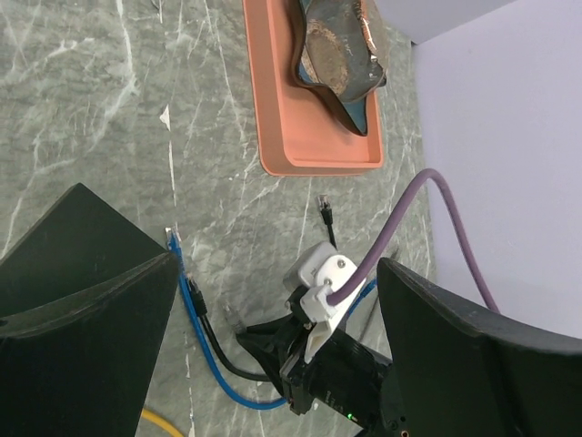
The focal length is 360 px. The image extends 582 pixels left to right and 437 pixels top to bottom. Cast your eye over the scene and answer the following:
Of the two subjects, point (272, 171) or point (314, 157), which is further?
point (314, 157)

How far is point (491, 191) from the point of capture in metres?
0.728

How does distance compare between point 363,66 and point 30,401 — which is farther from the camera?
point 363,66

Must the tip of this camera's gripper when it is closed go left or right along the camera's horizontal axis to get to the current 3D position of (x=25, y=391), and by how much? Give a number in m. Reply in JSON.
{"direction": "left", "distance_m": 0.043}

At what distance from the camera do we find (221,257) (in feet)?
1.218

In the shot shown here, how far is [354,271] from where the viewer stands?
255 mm

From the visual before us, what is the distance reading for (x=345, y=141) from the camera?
0.527 meters

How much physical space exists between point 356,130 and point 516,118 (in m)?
0.417

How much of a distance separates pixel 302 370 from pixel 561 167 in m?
0.659

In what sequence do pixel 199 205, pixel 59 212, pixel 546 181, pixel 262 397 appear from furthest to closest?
pixel 546 181
pixel 262 397
pixel 199 205
pixel 59 212

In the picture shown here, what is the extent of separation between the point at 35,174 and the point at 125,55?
0.134 metres

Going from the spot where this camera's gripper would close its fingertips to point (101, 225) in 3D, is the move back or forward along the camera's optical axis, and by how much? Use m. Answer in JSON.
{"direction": "forward", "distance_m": 0.117}

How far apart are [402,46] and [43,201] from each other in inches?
28.93

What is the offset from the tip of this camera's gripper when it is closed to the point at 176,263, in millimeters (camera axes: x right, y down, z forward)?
(-42, 0, 2)

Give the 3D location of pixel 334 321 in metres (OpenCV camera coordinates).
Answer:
(0.030, 0.067, 0.237)

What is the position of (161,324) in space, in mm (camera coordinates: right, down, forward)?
(-48, 38, 131)

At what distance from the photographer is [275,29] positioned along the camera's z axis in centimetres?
43.7

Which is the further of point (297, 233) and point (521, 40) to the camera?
point (521, 40)

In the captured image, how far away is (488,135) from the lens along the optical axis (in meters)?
0.725

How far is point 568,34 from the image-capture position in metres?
0.631

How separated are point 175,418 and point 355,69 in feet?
1.620

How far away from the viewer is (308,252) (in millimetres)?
254

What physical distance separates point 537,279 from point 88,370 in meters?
0.803

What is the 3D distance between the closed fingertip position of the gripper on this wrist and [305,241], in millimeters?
319

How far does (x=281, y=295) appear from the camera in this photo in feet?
1.404

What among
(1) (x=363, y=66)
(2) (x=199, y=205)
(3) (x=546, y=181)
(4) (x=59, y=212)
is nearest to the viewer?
(4) (x=59, y=212)

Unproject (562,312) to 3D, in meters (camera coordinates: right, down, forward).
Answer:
(0.512, 0.172, 0.660)
